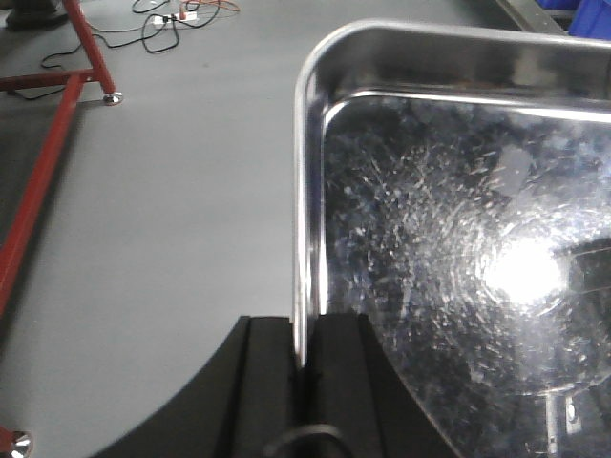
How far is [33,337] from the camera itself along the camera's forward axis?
1.318 metres

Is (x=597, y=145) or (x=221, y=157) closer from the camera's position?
(x=597, y=145)

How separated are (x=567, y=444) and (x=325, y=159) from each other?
13.0cm

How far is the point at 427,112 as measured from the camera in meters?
0.197

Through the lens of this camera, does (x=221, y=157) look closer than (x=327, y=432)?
No

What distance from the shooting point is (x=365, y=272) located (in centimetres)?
15.8

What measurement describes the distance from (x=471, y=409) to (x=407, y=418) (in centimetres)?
8.5

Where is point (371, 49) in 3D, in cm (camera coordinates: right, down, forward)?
(3.1, -6.4, 19.2)

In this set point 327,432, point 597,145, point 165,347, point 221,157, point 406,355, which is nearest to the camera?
point 327,432

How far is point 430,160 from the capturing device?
183mm

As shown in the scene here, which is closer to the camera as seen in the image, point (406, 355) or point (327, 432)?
point (327, 432)

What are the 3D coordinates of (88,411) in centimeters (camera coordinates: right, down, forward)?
(-49.8, 49.3, 115.0)

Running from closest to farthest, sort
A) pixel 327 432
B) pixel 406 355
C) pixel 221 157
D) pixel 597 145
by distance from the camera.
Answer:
pixel 327 432 → pixel 406 355 → pixel 597 145 → pixel 221 157

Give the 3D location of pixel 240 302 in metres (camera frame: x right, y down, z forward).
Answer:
(-0.162, 0.282, 1.400)

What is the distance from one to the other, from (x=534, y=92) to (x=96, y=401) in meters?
1.241

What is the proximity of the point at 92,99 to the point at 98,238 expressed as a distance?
0.819m

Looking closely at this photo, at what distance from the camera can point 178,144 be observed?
1804 millimetres

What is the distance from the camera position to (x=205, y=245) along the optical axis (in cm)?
147.3

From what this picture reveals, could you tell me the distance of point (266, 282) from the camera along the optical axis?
4.876ft

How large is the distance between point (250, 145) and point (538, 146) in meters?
1.622

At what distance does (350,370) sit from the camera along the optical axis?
0.095 m

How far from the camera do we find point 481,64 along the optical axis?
0.197m

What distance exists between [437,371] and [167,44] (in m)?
2.473
